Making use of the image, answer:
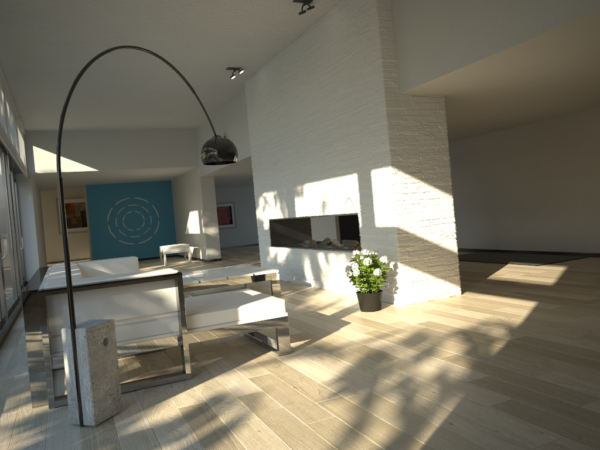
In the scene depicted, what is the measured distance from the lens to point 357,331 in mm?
3946

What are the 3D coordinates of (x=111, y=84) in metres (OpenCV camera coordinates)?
(-2.76, -1.96, 7.61)

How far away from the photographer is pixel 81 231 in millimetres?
17477

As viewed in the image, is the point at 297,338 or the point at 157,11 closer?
the point at 297,338

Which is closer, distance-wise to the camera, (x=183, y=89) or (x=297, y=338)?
(x=297, y=338)

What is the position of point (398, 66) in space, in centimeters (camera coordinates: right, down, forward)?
(91, -140, 479)

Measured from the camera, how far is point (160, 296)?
3.13 metres

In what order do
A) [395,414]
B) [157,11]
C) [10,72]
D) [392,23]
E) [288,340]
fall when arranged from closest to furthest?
[395,414] → [288,340] → [392,23] → [157,11] → [10,72]

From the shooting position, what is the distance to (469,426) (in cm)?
213

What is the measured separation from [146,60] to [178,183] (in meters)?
7.61

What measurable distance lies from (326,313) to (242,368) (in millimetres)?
1635

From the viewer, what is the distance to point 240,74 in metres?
7.65

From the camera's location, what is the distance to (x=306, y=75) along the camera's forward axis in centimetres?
617

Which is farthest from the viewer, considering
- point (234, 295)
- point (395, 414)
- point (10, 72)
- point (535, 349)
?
point (10, 72)

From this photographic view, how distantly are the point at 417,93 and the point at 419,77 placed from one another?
0.35m

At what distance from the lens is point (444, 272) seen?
4.98 metres

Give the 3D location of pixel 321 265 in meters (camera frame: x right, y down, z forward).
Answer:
(0.26, 0.57, 6.24)

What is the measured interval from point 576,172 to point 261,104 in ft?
14.7

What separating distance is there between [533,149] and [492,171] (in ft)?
2.82

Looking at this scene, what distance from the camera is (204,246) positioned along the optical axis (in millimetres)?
12001

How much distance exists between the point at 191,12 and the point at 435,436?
4629 mm

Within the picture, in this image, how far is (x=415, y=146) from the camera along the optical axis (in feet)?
16.0

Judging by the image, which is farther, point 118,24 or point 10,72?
point 10,72
